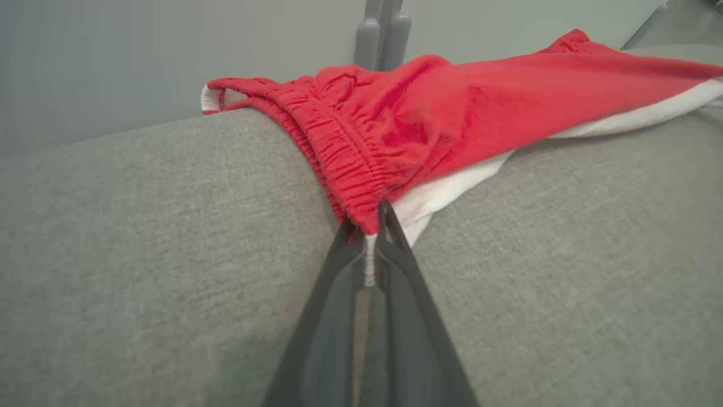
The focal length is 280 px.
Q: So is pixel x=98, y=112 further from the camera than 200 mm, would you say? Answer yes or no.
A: Yes.
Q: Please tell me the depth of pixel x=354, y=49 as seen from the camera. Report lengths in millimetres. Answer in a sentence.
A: The camera is separated from pixel x=354, y=49 by 420 mm.
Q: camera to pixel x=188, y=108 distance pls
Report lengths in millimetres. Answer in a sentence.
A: Measured from the camera, pixel x=188, y=108 is 364 mm away.
